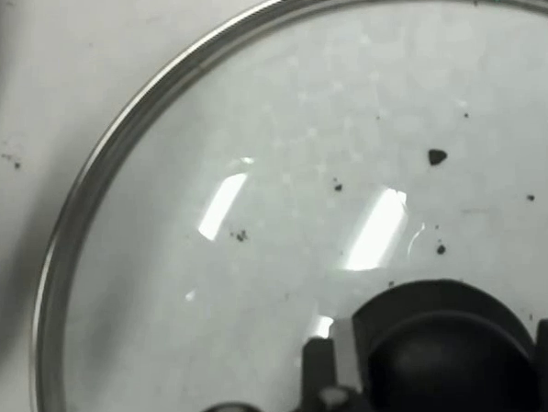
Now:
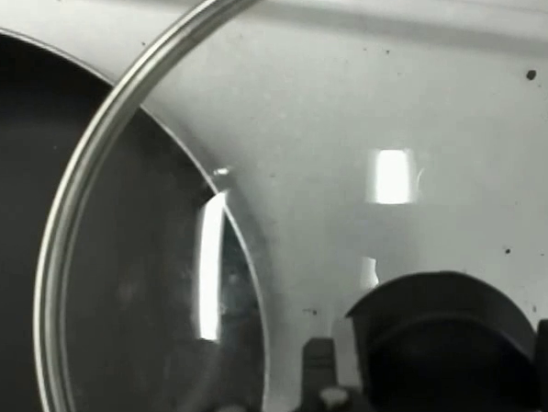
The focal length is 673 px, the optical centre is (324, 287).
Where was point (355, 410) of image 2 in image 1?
on the gripper
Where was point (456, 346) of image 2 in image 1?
moved
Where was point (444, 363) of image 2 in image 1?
moved
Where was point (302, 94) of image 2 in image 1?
out of view
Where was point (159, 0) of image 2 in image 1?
out of view
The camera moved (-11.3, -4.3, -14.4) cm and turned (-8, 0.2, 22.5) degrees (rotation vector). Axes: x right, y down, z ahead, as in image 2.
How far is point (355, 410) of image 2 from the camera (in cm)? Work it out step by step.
Match in image 1: it moves with the camera, so can't triangulate
Depth ≈ 12.2 cm
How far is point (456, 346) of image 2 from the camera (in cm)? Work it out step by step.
Match in image 1: it moved, so can't triangulate
Depth ≈ 16.2 cm
